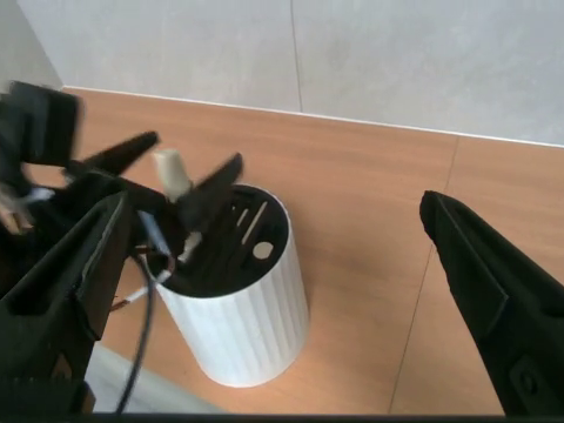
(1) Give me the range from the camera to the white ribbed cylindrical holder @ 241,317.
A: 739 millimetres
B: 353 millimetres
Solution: B: 353 millimetres
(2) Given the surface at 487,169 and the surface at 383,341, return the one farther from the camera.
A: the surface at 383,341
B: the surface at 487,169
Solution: B: the surface at 487,169
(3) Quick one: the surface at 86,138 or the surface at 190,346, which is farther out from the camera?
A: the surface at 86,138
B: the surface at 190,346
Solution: A: the surface at 86,138
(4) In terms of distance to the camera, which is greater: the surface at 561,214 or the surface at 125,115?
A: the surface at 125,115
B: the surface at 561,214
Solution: A: the surface at 125,115
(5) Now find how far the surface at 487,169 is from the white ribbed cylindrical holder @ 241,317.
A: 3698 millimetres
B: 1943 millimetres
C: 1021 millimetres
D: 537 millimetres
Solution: D: 537 millimetres
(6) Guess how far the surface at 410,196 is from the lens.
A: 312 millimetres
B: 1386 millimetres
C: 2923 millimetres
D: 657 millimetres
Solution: D: 657 millimetres
